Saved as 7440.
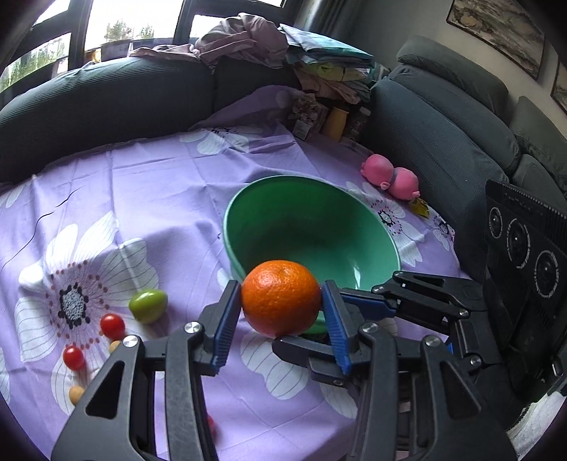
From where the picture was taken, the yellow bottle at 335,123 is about 64.9 centimeters away.
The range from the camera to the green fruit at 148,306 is 17.0 centimeters.
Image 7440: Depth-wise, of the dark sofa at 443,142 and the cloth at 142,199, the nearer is the cloth.
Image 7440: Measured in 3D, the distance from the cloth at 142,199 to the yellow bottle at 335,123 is 62.2 centimeters.
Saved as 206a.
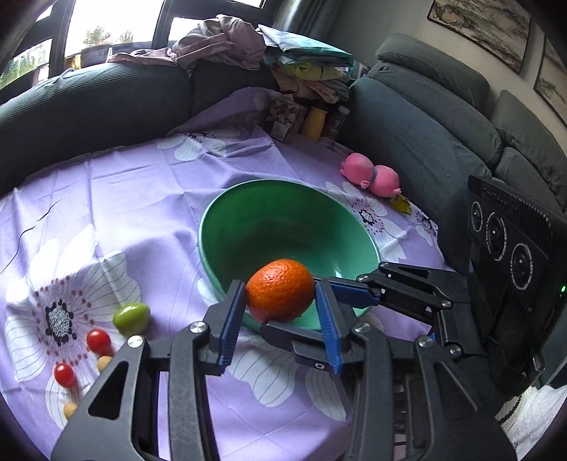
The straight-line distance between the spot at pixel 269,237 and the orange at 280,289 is 20.4 centimeters.
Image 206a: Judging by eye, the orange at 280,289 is 10.6 centimeters from the camera.
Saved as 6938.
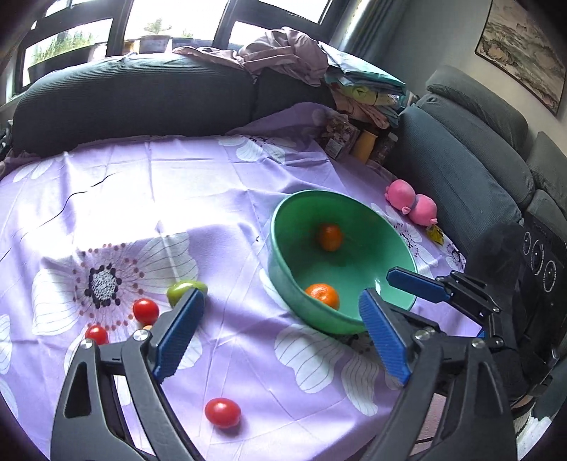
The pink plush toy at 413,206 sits 53.5 centimeters from the camera.
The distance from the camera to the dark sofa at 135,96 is 34.4 centimeters.
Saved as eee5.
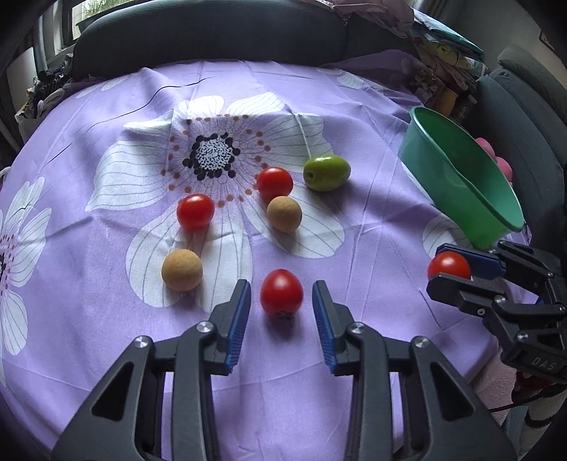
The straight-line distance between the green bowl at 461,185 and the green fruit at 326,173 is 12.1 centimeters.
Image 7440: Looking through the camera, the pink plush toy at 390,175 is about 51.6 centimeters away.
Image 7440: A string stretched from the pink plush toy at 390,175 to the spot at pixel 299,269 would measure 51.3 centimeters.
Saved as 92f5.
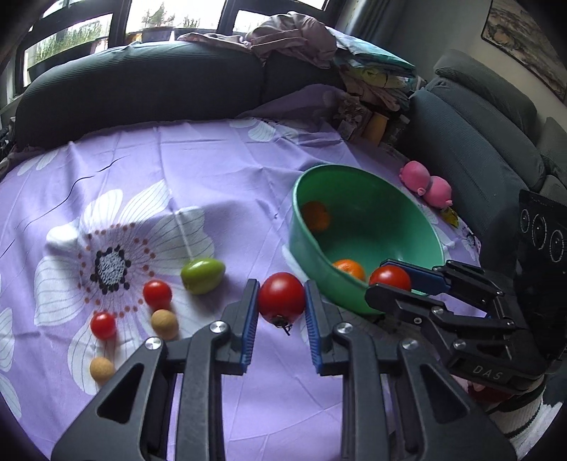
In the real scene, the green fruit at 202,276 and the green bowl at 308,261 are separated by 9.8 centimeters, point to point.
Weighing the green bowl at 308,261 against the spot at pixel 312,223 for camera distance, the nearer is the green bowl at 308,261.
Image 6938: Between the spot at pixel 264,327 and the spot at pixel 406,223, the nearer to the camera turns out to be the spot at pixel 264,327.
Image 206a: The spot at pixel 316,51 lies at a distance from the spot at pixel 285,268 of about 65.6 centimeters.
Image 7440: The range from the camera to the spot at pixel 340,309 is 8.9 centimeters.
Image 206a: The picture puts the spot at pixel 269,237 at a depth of 30.8 centimeters.
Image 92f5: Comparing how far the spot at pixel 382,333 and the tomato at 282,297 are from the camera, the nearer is the tomato at 282,297.
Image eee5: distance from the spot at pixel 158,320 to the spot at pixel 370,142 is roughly 24.7 centimeters
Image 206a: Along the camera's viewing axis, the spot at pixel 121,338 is 15.7 centimeters out.
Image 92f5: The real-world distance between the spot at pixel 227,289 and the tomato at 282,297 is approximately 11.5 centimeters.
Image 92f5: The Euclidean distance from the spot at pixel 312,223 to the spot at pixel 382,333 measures 15.4 centimeters.
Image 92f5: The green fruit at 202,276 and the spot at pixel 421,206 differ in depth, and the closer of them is the green fruit at 202,276.
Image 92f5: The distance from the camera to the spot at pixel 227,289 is 20.3 centimeters.
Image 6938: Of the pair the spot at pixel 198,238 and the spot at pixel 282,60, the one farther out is the spot at pixel 282,60.
